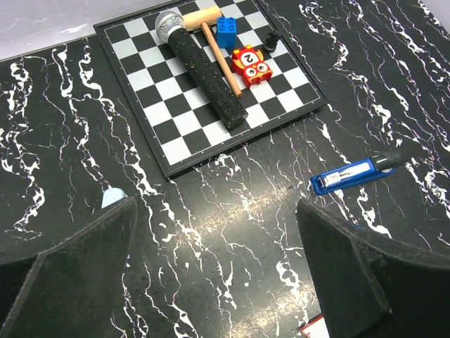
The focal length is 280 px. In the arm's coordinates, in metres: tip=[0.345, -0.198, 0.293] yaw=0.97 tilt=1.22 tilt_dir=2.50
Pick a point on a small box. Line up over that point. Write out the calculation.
Small box: at (227, 29)
Going straight down, the gripper lands at: (198, 247)
Error right in the image ≈ 0.037 m
Error up in the image ≈ 0.349 m
Image right, in the arm's axes = (cos(yaw), sin(yaw)) = (cos(0.97), sin(0.97)) = (0.565, 0.825)
Image up, in the arm's axes = (-sin(yaw), cos(yaw)) = (-0.825, 0.565)
Move = error right × image right + error up × image up = 0.037 × (0.565, 0.825) + 0.349 × (-0.825, 0.565) = (-0.267, 0.228) m
Goal = tip + move = (0.345, -0.198) + (-0.267, 0.228) = (0.078, 0.030) m
Length of the move = √((-0.267)² + 0.228²) = 0.351 m
Lined up already (within 0.02 m)? 0.351 ≥ 0.02, so no
